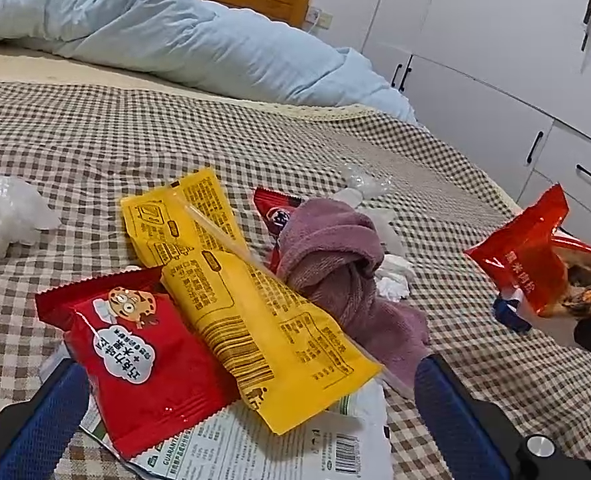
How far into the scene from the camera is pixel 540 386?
0.29 meters

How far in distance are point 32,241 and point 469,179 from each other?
78.6cm

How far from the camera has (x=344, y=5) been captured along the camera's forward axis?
6.382ft

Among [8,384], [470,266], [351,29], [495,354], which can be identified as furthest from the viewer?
[351,29]

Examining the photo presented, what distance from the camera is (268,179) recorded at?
460 millimetres

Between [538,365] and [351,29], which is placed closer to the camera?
[538,365]

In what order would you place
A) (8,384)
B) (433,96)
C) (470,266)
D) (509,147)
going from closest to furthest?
(8,384) < (470,266) < (509,147) < (433,96)

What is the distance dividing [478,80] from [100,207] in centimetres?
158.5

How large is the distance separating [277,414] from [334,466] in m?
0.04

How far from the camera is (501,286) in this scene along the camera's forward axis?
0.816 feet

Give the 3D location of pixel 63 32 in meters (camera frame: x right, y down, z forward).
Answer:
(-0.516, -0.485, 0.735)

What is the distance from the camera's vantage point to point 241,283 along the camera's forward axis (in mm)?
211

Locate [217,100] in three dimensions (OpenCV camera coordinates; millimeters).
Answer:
(-144, -266, 735)

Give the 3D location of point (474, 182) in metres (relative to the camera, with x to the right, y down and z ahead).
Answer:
(0.372, -0.119, 0.784)

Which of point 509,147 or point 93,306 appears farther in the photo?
point 509,147

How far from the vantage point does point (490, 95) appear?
4.585 feet

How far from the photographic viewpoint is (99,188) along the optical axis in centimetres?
32.6

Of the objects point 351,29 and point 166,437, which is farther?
point 351,29

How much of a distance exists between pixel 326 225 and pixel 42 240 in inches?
7.58

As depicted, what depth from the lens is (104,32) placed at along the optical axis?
718 millimetres

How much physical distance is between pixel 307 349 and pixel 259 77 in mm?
724

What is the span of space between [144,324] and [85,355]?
1.23 inches

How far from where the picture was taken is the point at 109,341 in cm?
15.7
